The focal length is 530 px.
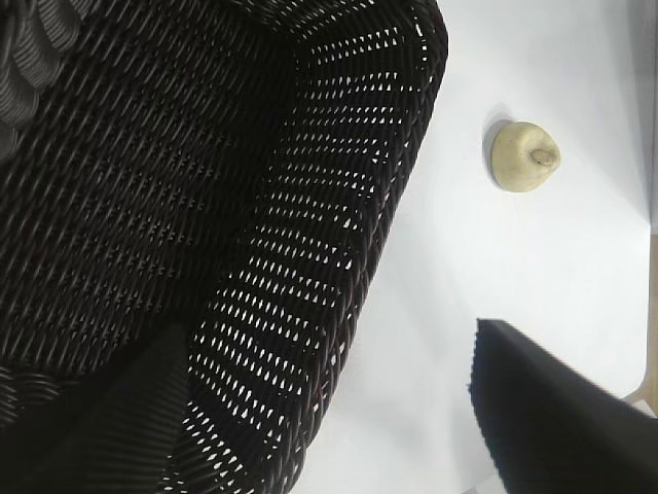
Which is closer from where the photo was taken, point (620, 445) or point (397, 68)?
point (620, 445)

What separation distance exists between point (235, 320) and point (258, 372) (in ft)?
0.126

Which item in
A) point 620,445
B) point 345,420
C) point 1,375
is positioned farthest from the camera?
point 345,420

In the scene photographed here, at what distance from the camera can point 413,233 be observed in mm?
452

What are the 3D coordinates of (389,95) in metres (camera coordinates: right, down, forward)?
(0.031, -0.080, 0.307)

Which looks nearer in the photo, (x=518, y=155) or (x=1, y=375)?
(x=1, y=375)

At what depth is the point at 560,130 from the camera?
0.559 metres

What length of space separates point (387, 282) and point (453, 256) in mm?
82

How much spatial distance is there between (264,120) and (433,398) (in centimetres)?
29.1

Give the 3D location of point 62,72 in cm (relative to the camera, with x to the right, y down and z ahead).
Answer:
(-14.1, -8.3, 27.7)

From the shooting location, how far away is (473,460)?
514mm

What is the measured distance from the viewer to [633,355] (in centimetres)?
69.2

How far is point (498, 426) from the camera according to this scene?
0.364ft

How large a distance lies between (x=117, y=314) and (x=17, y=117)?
4.47 inches

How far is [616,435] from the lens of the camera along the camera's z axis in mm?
76

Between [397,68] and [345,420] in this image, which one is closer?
[397,68]

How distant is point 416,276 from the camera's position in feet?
1.501

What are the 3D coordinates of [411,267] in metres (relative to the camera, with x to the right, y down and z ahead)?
(0.065, 0.029, 0.453)

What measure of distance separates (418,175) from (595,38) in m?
0.287

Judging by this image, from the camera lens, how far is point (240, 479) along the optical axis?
0.834 feet

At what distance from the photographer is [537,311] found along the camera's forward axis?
22.30 inches

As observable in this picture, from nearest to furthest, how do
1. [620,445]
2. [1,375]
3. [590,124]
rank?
1. [620,445]
2. [1,375]
3. [590,124]

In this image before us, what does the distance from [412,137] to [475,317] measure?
10.56 inches
